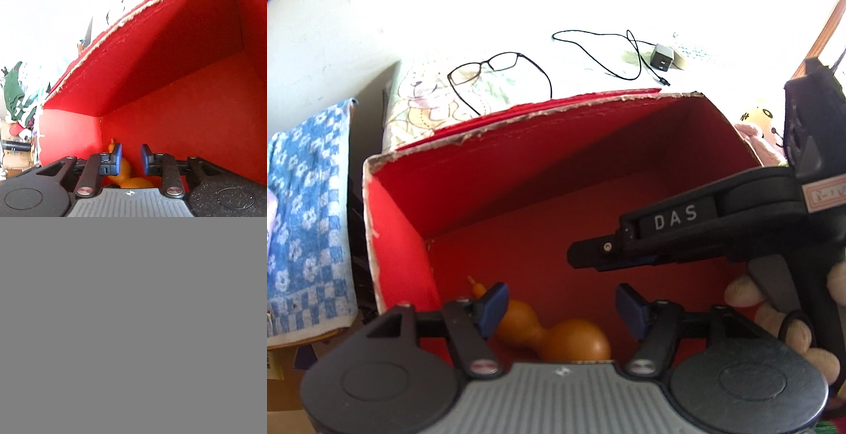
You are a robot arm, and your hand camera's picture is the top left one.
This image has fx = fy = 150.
**How far off is the point at [14, 109] from the point at [3, 77]? (Unit: cm)**
Around 37 cm, point to point.

**Depth of the point at [94, 2] from the viewer? (Unit: cm)**
I'd estimate 48 cm.

**So which is further, the point at [7, 87] or the point at [3, 77]?**
The point at [3, 77] lies farther out.

